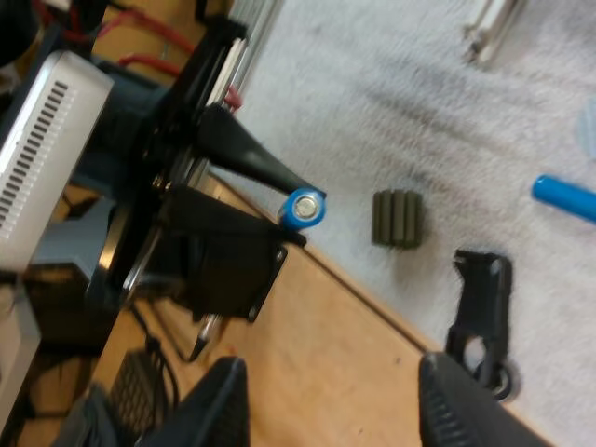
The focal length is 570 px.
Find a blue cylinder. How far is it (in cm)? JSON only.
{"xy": [570, 197], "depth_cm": 36.3}
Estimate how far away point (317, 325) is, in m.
0.526
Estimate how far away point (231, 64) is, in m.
0.311
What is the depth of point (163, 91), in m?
0.302
